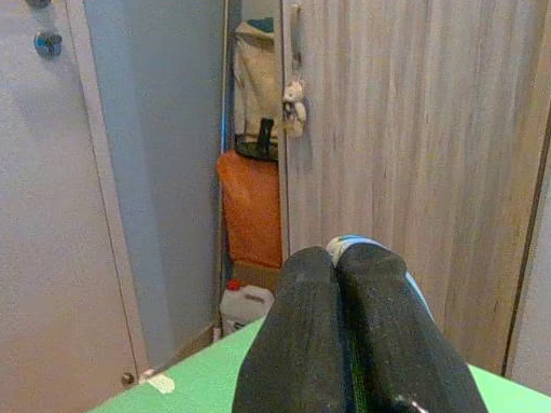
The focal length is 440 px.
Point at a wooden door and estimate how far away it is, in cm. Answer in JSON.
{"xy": [425, 129], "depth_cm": 80.2}
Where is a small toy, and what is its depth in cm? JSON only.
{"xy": [295, 105], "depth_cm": 86.5}
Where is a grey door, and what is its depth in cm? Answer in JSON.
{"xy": [26, 184], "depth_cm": 77.0}
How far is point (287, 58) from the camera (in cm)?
86.8
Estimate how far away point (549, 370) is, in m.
0.714
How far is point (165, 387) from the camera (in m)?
0.476
